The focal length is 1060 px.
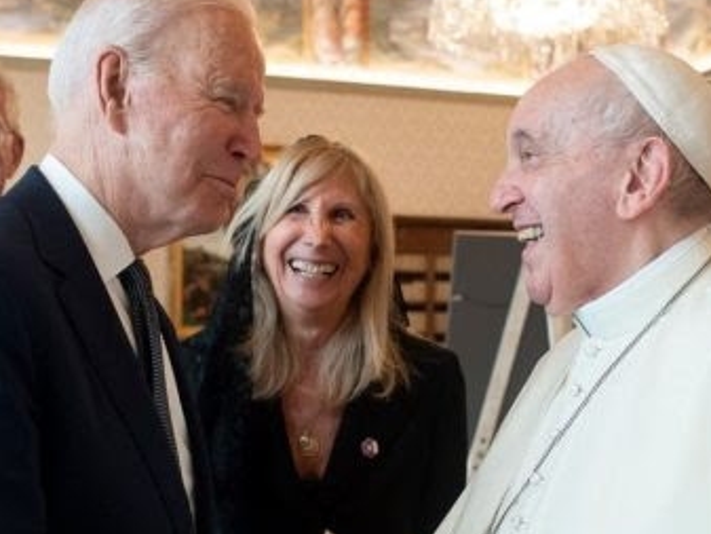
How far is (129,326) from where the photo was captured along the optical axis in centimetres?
164

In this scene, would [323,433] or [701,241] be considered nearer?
[701,241]

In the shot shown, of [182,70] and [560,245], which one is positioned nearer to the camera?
[182,70]

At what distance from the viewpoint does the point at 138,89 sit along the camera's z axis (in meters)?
1.52

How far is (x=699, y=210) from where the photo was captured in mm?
2066

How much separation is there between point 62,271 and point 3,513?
0.36 m

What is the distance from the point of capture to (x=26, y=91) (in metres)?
11.5

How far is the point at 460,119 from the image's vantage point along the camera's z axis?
43.5ft

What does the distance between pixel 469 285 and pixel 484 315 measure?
17cm

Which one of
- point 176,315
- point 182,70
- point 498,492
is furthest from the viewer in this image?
point 176,315

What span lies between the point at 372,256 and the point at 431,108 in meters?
10.5

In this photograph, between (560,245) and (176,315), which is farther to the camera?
(176,315)

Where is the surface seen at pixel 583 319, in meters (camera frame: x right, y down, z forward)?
(0.47, 0.11, 2.20)

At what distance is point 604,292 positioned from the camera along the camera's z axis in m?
2.12

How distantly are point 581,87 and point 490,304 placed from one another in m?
3.63

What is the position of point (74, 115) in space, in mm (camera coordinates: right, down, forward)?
(-410, -222, 1557)

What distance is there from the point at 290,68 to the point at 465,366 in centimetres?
744

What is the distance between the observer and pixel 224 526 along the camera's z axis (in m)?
2.50

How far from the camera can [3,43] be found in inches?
446

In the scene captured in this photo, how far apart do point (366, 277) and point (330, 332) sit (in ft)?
0.58

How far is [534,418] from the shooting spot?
242cm

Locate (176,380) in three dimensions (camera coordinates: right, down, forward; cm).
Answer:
(-32, 20, 189)

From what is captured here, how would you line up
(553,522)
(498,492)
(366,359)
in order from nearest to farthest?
(553,522), (498,492), (366,359)
